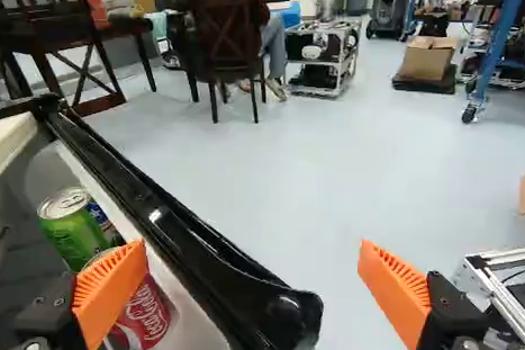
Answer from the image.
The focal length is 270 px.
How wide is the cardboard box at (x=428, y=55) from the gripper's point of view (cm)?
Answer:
38.6 cm
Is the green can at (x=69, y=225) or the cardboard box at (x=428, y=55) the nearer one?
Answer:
the green can
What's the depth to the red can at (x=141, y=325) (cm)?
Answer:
24.5 cm
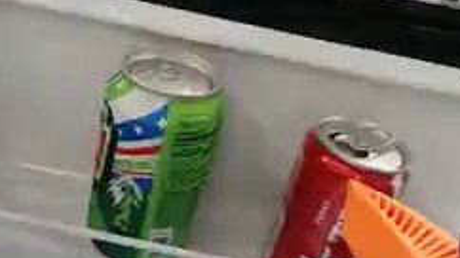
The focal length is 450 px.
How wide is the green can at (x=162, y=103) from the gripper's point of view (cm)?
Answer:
6.0 cm
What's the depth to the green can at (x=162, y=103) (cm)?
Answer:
21.3 cm
